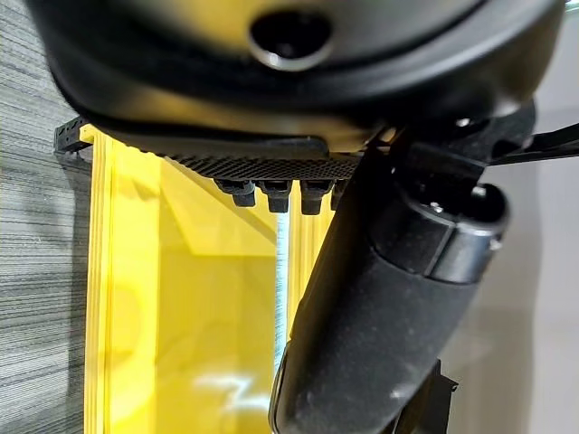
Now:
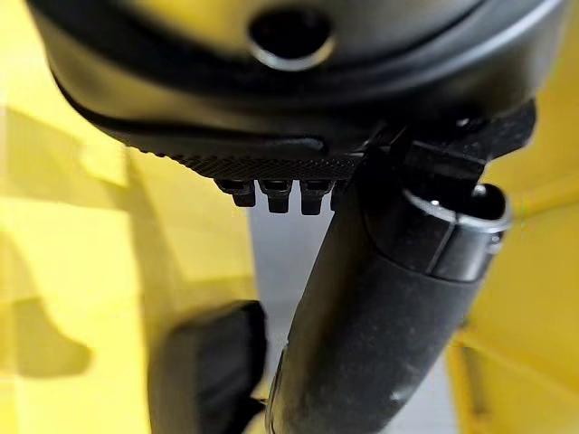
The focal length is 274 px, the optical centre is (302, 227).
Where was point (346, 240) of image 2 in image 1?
on the gripper
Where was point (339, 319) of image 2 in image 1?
on the gripper
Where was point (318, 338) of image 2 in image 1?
on the gripper
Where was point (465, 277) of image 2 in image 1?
on the gripper
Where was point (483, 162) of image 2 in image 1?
on the gripper
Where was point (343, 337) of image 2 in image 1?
on the gripper
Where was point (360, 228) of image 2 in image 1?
on the gripper
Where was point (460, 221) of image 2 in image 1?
on the gripper
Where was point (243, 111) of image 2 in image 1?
on the gripper
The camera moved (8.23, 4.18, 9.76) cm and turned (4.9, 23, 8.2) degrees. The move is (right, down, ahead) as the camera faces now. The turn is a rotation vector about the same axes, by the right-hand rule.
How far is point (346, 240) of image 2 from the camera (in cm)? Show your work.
Match in image 1: it moves with the camera, so can't triangulate
Depth by eye ≈ 6.4 cm
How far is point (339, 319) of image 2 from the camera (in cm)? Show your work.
Match in image 1: it moves with the camera, so can't triangulate
Depth by eye ≈ 6.9 cm
